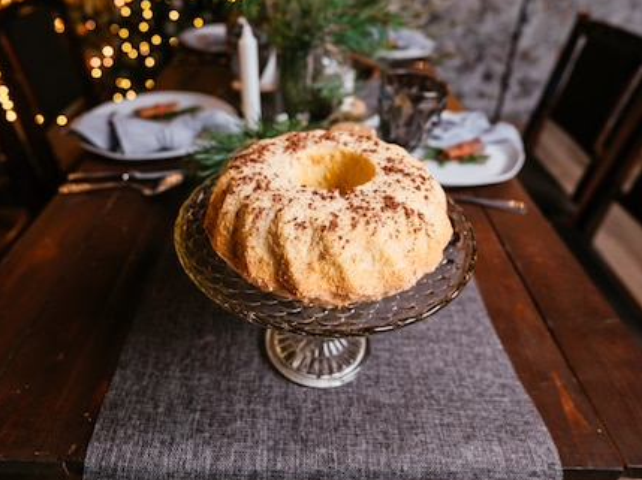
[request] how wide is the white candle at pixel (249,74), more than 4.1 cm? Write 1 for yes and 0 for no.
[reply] 0
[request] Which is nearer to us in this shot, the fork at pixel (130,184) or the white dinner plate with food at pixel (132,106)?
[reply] the fork
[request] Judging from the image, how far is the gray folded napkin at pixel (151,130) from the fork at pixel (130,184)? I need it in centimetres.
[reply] around 9.6 cm
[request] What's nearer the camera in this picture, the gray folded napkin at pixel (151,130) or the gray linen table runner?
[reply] the gray linen table runner
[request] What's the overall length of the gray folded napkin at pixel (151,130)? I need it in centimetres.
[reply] around 25.4 cm
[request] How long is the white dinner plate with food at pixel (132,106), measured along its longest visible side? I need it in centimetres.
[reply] around 25.3 cm
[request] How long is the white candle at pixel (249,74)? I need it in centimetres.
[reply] around 16.2 cm
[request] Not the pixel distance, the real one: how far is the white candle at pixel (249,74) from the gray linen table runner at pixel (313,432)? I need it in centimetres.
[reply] around 52.0 cm
